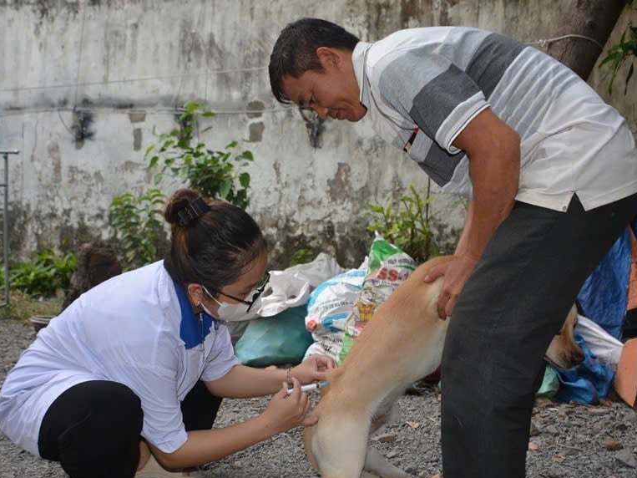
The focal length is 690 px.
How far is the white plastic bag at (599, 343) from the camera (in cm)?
388.5
